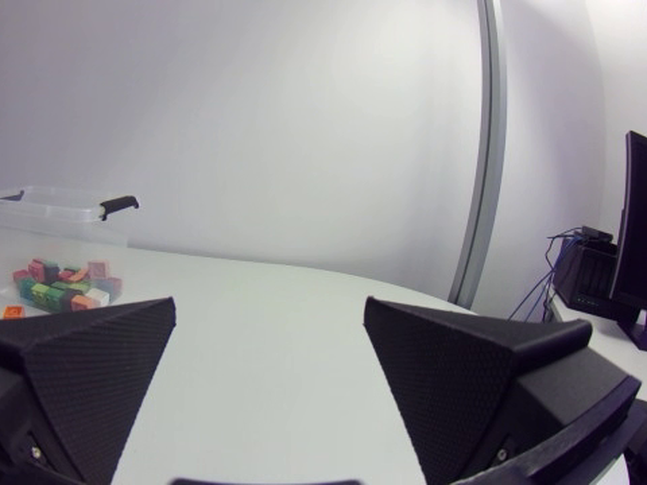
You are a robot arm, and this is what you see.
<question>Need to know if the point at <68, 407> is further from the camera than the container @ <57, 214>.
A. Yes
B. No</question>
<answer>B</answer>
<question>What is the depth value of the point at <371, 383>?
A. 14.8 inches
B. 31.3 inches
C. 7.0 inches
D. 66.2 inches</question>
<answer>A</answer>
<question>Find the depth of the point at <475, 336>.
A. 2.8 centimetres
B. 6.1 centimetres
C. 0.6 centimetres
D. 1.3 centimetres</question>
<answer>B</answer>
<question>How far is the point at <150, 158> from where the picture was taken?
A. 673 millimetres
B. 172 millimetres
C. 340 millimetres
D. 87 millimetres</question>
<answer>A</answer>
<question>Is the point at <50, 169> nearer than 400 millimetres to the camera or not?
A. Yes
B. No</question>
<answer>B</answer>
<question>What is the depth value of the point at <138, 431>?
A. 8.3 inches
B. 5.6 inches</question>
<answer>A</answer>
